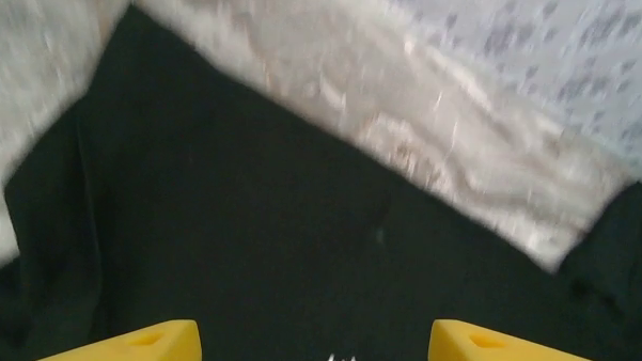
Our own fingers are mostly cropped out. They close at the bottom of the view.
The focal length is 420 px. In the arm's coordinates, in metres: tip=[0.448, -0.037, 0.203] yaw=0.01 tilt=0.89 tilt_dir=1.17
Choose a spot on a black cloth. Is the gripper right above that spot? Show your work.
Black cloth: pixel (176, 197)
Spot straight below the gripper: (178, 337)
Offset right in the image ≈ -0.011 m
Offset up in the image ≈ 0.086 m
Image right, in the arm's axes = (cos(yaw), sin(yaw)) = (cos(0.01), sin(0.01)) = (1.000, 0.010)
Image up, in the arm's axes = (-sin(yaw), cos(yaw)) = (-0.010, 1.000)
Move = offset right · image right + offset up · image up = -0.011 · (1.000, 0.010) + 0.086 · (-0.010, 1.000) = (-0.012, 0.086) m
Goal = tip + move = (0.448, -0.037) + (-0.012, 0.086) = (0.436, 0.049) m
Distance to move = √((-0.012)² + 0.086²) = 0.087 m
Lined up (within 0.02 m)? 0.087 ≥ 0.02, so no
